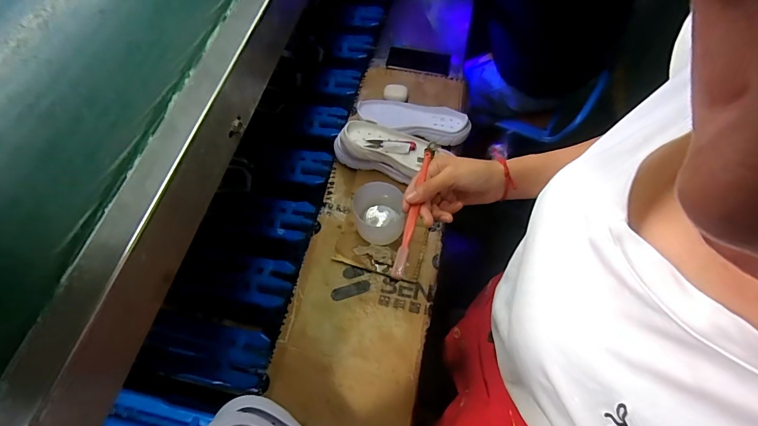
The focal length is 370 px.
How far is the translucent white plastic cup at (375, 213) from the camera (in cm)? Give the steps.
Edges: (378, 181), (378, 245)
True span ≈ 11.7 cm
Apparent span = 245 − 181 = 64 px
Depth = focal length × true span ÷ apparent span = 370 × 11.7 ÷ 64 = 67.6 cm
